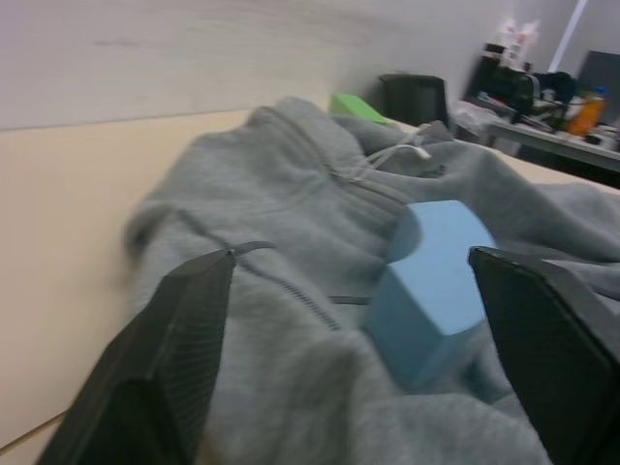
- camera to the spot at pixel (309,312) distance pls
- 14.3 centimetres
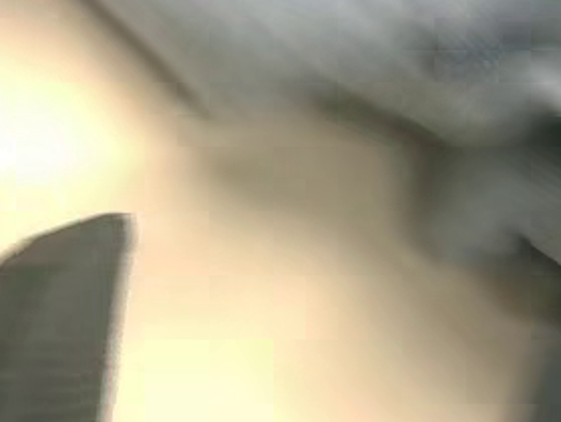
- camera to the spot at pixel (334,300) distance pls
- 16.5 centimetres
